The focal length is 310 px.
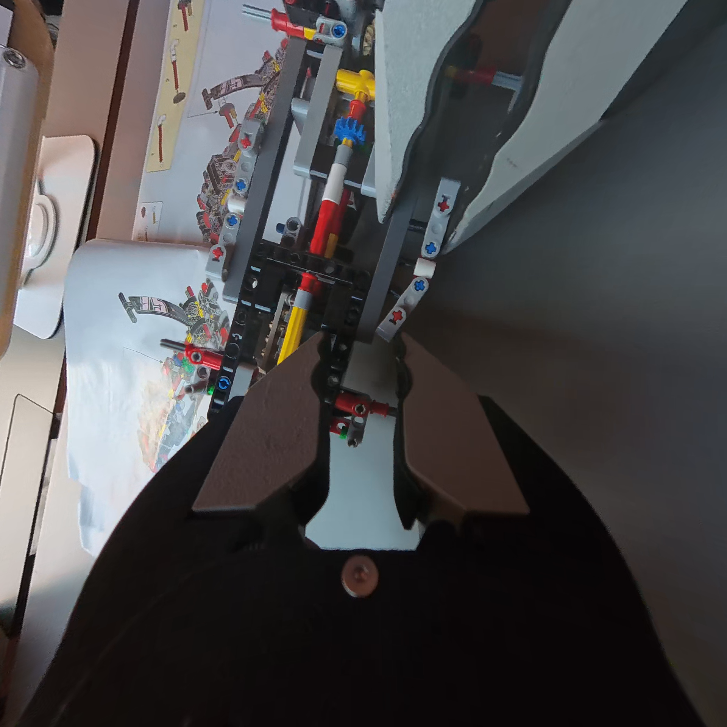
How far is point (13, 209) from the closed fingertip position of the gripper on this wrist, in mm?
319

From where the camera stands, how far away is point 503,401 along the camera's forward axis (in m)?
0.149

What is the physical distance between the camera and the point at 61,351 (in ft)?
1.082

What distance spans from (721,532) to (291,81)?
0.824 ft

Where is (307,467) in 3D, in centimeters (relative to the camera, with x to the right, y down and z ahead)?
(-1.3, 2.4, 7.2)

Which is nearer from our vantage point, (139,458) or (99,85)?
(139,458)

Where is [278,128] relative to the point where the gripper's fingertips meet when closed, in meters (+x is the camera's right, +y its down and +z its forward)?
(-0.037, -0.089, -0.018)

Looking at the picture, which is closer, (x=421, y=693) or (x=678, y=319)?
(x=421, y=693)

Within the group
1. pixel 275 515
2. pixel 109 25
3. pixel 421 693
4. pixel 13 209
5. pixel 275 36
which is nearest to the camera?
pixel 421 693

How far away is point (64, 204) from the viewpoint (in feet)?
1.112

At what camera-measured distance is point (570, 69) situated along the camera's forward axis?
8.3 cm

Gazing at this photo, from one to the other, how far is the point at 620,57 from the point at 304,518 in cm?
14.3

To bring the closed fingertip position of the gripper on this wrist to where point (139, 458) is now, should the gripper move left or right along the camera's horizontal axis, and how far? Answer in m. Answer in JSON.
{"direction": "left", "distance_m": 0.179}

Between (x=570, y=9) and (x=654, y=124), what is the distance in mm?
93

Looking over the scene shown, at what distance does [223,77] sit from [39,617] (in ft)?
1.775

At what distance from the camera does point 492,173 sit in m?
0.105

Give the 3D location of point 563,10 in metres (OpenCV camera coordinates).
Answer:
(0.050, -0.088, 0.076)

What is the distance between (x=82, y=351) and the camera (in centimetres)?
25.5

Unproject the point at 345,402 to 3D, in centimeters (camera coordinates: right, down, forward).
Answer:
(-0.8, 1.7, 13.7)

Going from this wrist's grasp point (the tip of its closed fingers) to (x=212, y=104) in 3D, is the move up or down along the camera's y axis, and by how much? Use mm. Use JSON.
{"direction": "up", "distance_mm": 192}

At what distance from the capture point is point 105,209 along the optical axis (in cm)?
31.0

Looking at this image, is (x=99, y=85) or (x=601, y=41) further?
(x=99, y=85)

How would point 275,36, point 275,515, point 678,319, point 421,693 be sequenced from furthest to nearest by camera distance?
point 275,36, point 678,319, point 275,515, point 421,693

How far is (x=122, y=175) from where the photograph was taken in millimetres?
301

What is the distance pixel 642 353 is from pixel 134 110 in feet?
1.484

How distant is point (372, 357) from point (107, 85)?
42.7cm

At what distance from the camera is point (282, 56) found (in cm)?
21.8
